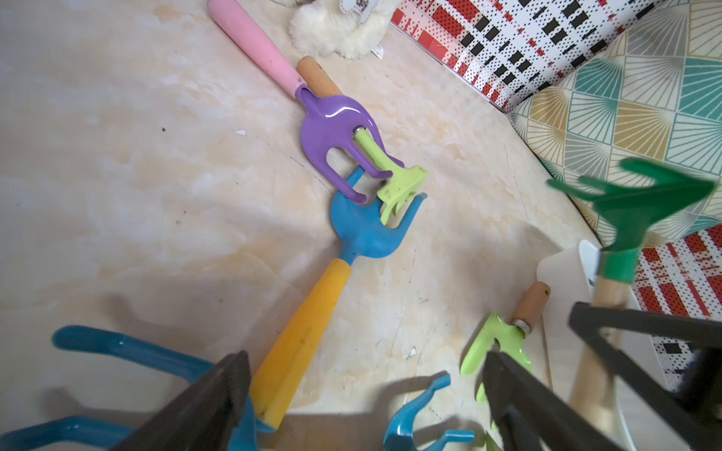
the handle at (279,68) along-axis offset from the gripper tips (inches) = 7.6
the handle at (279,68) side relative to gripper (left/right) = left
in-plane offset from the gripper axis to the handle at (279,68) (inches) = left 3.0 / up 4.0
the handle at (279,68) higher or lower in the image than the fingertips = higher
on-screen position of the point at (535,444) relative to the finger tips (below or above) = below
